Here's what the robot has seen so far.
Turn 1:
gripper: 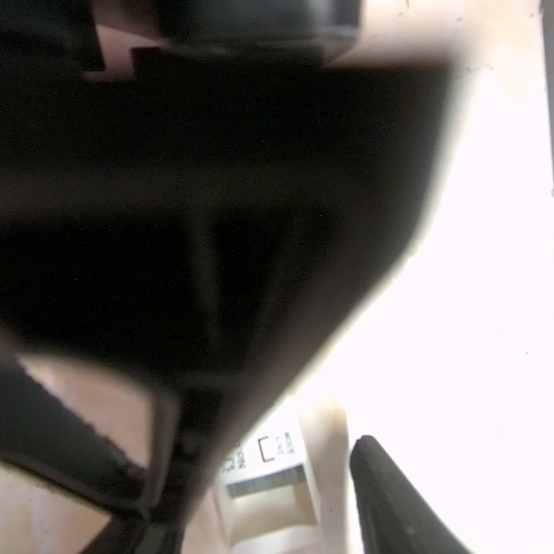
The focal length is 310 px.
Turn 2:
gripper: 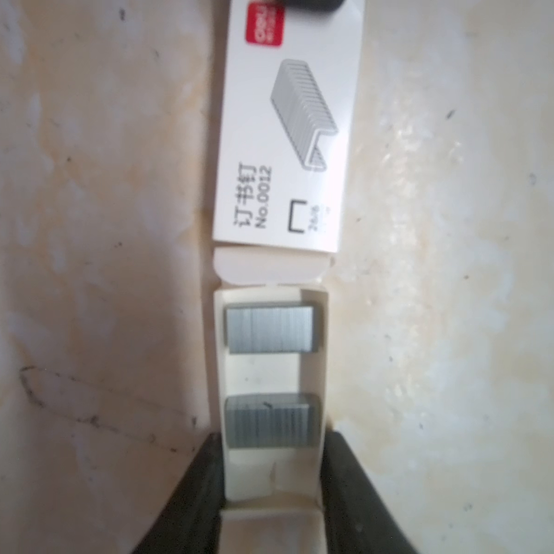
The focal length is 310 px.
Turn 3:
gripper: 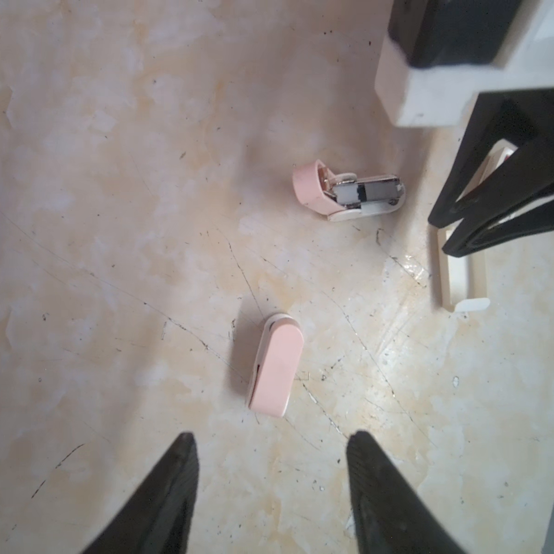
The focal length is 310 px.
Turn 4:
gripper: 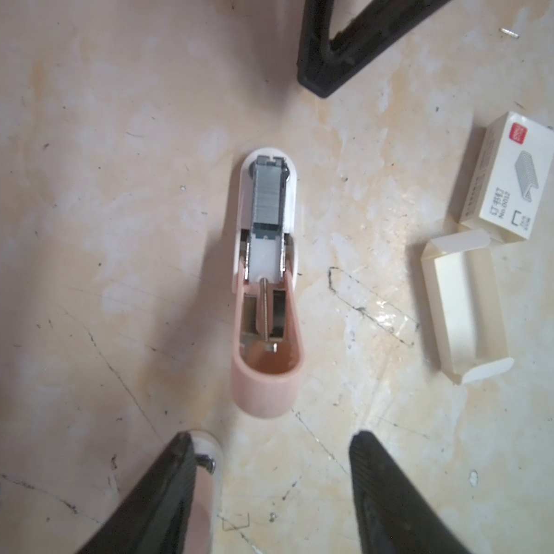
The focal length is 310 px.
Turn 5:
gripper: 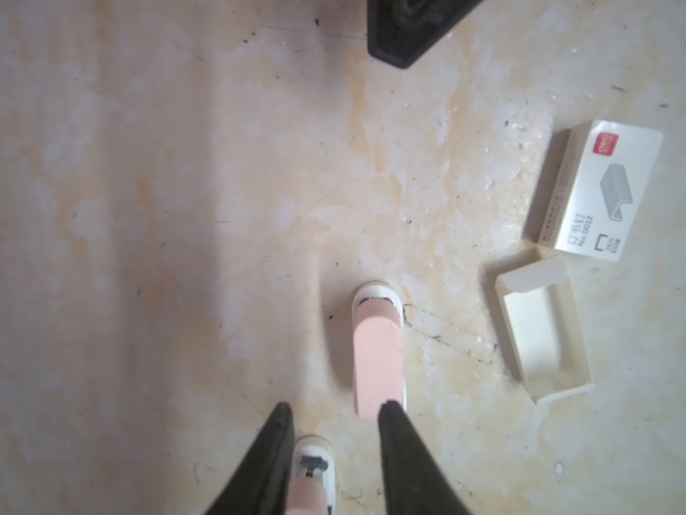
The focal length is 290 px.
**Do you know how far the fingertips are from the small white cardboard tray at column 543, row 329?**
0.129 metres

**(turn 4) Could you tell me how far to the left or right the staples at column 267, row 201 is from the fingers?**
0.001 metres left

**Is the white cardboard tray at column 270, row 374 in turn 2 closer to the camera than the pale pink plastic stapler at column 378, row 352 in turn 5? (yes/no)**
yes

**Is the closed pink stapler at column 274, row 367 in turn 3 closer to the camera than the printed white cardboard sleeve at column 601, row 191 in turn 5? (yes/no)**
no

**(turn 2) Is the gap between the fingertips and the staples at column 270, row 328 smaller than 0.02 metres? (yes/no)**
no

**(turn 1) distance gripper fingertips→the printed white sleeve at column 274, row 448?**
0.008 metres

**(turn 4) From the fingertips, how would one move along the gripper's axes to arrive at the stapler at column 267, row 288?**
0.001 metres left, 0.022 metres up, 0.055 metres forward

